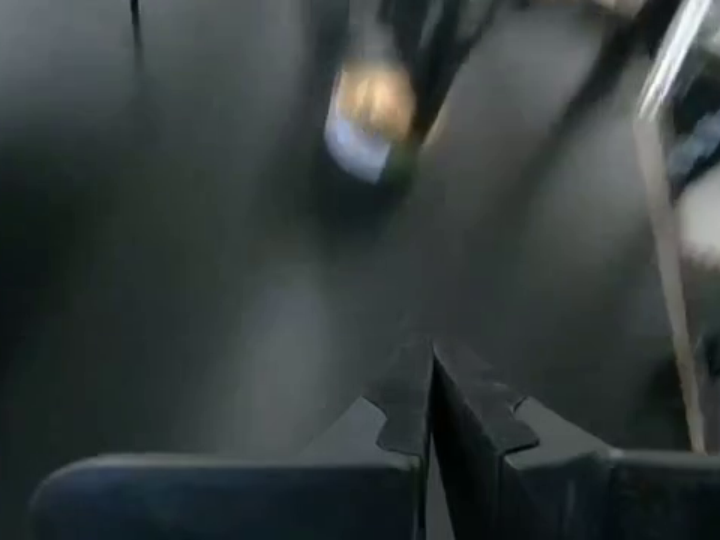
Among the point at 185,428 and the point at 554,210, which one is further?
the point at 554,210

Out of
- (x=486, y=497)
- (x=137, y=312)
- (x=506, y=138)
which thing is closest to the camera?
(x=486, y=497)

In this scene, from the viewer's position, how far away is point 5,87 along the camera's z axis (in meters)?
0.328

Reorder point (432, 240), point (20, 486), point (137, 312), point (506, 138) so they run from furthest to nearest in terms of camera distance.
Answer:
point (506, 138) → point (432, 240) → point (137, 312) → point (20, 486)

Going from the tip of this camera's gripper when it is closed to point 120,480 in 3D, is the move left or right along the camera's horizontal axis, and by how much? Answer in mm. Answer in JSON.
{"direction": "left", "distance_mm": 33}

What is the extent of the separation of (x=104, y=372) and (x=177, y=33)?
0.272 m

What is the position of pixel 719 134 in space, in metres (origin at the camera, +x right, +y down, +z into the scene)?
(0.487, -0.184, 0.626)

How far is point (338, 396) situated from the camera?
0.286 meters

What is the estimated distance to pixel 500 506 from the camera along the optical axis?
6.0 centimetres

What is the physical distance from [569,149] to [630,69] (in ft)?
0.650

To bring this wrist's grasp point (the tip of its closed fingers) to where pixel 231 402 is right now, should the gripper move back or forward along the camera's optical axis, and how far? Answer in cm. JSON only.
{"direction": "forward", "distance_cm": 16.2}

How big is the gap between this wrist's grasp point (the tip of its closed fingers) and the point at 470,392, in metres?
0.034

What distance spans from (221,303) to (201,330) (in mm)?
20

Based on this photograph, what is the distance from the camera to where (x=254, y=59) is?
398 mm

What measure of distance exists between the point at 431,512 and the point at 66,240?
26.0 cm

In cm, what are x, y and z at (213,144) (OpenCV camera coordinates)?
(-10.2, -8.8, 34.8)

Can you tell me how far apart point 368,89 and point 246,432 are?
9.83 inches

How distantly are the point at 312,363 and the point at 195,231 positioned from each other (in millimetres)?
112

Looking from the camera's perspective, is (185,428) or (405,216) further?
(405,216)

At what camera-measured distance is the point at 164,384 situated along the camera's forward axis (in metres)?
0.266

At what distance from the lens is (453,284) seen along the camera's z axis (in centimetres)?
34.4

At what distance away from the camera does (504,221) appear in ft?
1.265

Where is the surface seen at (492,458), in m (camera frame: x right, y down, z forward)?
(0.017, 0.025, 0.062)

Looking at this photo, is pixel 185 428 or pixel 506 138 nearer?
pixel 185 428

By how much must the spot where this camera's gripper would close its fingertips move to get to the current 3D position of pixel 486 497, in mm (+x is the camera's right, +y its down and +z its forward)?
(1, 11, -43)

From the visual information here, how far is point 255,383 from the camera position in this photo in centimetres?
27.8

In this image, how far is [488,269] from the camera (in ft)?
1.175
